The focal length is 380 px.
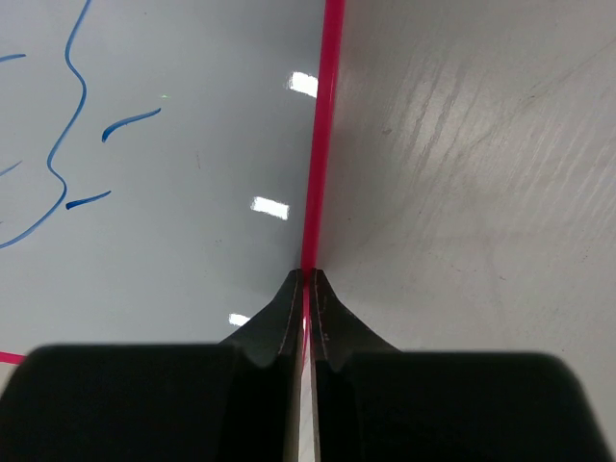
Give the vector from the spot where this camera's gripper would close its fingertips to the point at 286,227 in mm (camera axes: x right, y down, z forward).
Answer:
(-8, -21, 0)

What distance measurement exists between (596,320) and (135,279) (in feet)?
0.636

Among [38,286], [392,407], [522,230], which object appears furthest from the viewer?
[38,286]

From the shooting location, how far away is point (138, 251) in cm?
16.2

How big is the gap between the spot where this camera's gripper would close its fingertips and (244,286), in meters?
0.029

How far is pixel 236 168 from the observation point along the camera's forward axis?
0.465ft

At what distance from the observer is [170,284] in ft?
0.547

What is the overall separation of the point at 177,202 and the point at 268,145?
1.75 inches

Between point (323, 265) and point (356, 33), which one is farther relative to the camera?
point (323, 265)

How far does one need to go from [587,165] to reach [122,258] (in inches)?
7.22

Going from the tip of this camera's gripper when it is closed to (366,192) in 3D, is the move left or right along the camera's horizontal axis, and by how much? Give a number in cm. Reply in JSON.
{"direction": "right", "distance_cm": 2.3}

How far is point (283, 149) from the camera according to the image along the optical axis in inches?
5.39

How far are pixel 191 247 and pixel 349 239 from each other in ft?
0.218

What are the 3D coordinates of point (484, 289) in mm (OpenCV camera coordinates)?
(70, 21, 149)

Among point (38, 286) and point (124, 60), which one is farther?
point (38, 286)

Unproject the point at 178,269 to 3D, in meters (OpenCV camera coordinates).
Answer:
(-0.057, 0.015, 0.163)

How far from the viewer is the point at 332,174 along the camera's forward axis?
138 mm

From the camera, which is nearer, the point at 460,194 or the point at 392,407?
the point at 392,407

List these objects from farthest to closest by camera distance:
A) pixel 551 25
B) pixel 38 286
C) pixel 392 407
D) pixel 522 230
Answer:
pixel 38 286 → pixel 522 230 → pixel 551 25 → pixel 392 407

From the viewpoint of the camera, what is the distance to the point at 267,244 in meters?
0.153

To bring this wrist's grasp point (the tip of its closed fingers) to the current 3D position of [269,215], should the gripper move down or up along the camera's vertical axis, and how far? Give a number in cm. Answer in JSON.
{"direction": "up", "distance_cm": 2.6}

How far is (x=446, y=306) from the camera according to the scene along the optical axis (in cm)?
15.4

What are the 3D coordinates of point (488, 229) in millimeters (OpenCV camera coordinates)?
(67, -2, 139)

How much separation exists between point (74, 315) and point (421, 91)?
18.2cm

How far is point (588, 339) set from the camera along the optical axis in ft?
0.497

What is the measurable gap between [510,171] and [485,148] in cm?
1.2

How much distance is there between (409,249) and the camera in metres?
0.146
